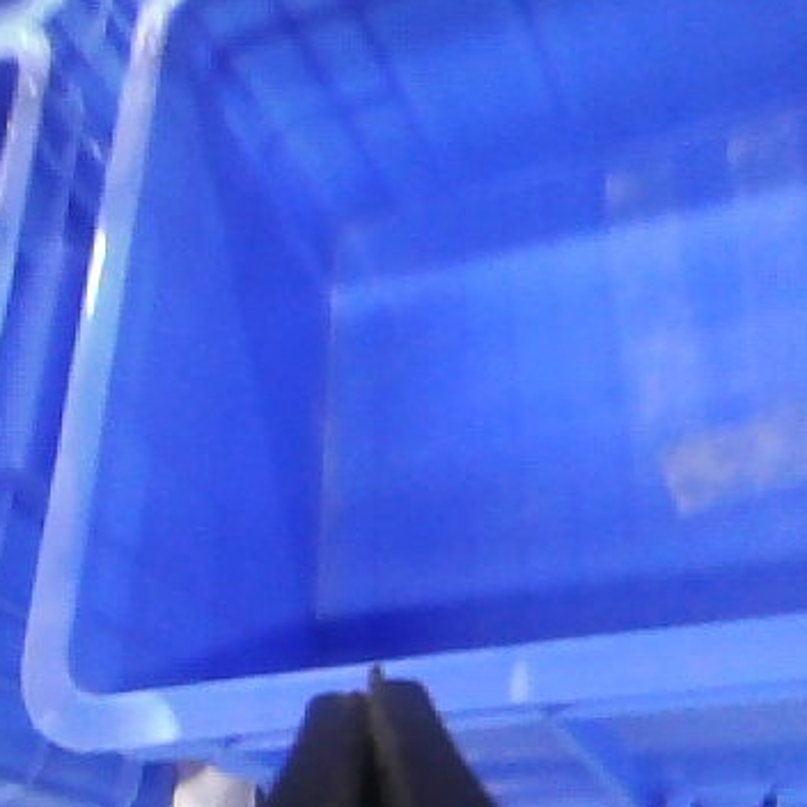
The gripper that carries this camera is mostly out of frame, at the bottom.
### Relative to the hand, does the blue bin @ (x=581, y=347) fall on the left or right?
My answer: right.

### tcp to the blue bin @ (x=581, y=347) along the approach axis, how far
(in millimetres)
About 391 millimetres, forward only.

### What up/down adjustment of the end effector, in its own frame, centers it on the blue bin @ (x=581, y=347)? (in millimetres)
The gripper should go 56 millimetres down.

